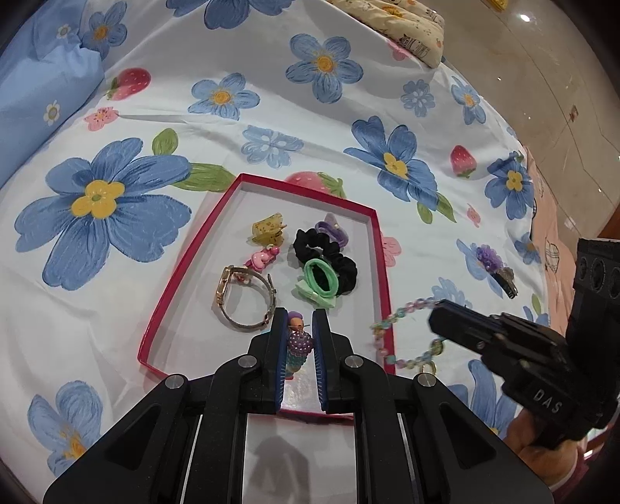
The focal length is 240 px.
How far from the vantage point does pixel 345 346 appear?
0.294 feet

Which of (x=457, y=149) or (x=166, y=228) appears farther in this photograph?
(x=457, y=149)

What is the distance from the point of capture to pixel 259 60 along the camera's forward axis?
14.48 inches

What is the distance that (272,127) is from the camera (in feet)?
1.390

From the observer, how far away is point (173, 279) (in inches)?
7.65

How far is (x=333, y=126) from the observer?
48.1 centimetres

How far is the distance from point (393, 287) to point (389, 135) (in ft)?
1.411

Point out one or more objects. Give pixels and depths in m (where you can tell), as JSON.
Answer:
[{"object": "colourful bead bracelet", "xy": [296, 342]}, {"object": "green hair tie", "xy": [319, 282]}, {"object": "purple flower hair clip", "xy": [494, 264], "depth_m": 0.420}, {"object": "black scrunchie", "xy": [329, 254], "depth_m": 0.282}, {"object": "red-rimmed tray", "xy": [382, 271], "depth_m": 0.270}, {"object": "folded patterned cloth", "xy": [399, 23]}]

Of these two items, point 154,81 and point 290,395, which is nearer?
point 290,395

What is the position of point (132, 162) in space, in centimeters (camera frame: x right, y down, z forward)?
(-25.5, -14.2, 28.2)

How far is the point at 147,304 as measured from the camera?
0.187 meters

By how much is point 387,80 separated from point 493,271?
1.704 feet

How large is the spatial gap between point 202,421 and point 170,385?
2.2 cm

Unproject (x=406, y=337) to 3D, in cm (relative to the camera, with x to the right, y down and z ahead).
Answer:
(12.5, 9.6, 24.7)

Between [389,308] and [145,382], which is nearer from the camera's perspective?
[145,382]

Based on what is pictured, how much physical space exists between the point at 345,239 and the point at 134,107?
47.9 centimetres

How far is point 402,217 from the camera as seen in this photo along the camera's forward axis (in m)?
0.405

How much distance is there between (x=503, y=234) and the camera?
1.926 ft
